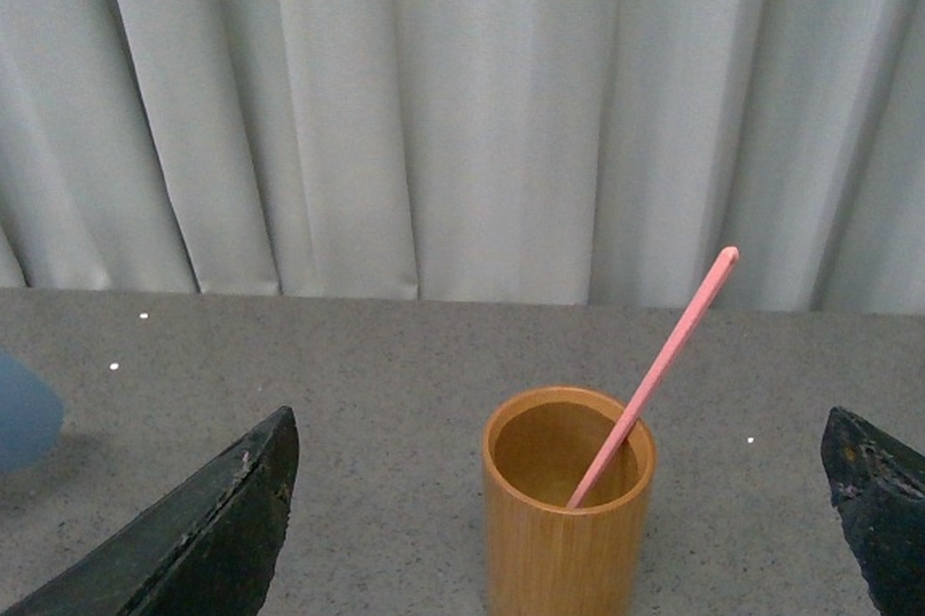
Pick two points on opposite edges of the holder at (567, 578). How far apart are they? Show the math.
Real size ≈ 7.3 cm
Edge pixels: (487, 522), (643, 522)
Apparent size = 643 - 487 = 156 px
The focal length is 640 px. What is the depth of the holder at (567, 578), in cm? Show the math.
Depth = focal length × real size / apparent size = 640 × 7.3 / 156 = 29.9 cm
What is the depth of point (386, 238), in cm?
60.5
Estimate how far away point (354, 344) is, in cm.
57.7
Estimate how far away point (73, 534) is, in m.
0.41
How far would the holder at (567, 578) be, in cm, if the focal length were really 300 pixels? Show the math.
Depth = focal length × real size / apparent size = 300 × 7.3 / 156 = 14.0 cm
